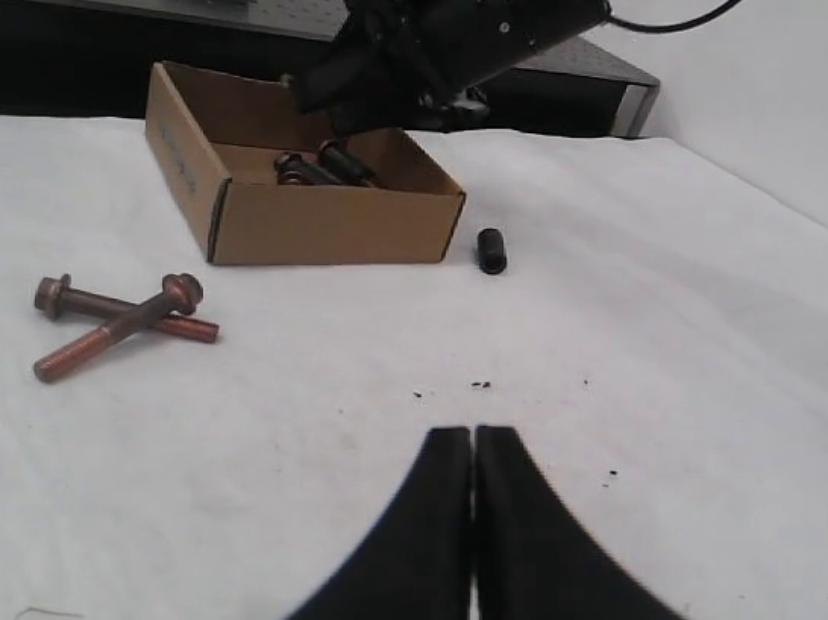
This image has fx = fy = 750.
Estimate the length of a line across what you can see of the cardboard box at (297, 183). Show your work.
Actual span ≈ 18.3 cm
Endpoints: (157, 156), (458, 214)
Span in pixels = √((458 − 157)² + (214 − 156)²) = 307 px
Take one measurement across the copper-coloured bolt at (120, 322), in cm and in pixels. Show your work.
Actual span ≈ 7.4 cm
Endpoints: (33, 366), (199, 284)
Span in pixels = √((199 − 33)² + (366 − 284)²) = 185 px
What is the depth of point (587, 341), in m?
0.453
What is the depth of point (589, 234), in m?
0.599
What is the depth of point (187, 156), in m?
0.414
